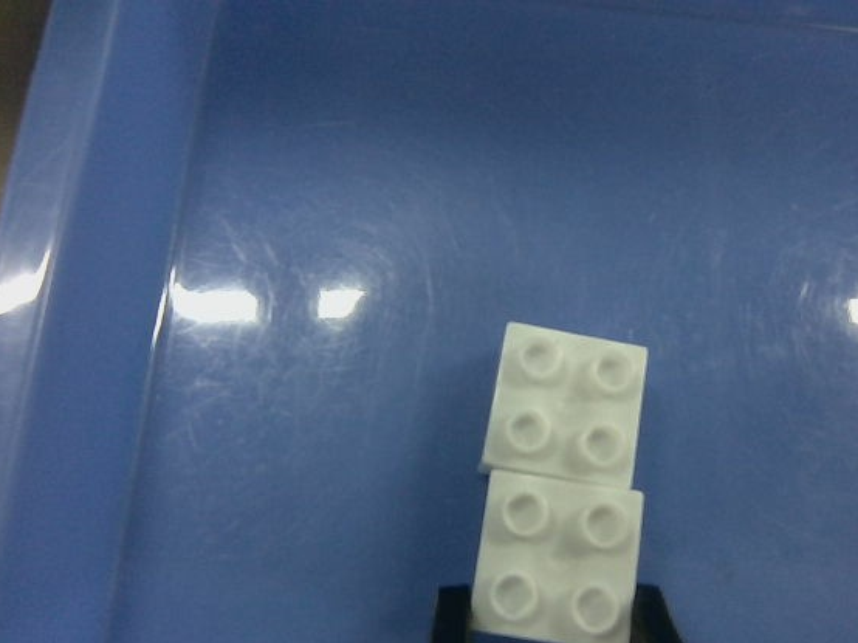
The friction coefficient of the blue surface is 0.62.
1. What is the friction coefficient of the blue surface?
The friction coefficient of the blue surface is 0.62.
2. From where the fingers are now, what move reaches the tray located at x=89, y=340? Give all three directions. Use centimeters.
I'd say 9.8 centimetres left, 6.6 centimetres up and 0.1 centimetres back.
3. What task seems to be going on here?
Picking up or placing a toy block
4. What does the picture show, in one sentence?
It shows a close view of two white studded toy blocks and dark gripper fingers over a shiny blue tray.
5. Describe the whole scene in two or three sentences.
Two white toy building blocks, each with four round studs on top, sit close together over a scratched blue plastic surface with a raised edge on the left. Dark gripper fingers are on either side of the nearer block. Bright light reflections show on the shiny blue surface.
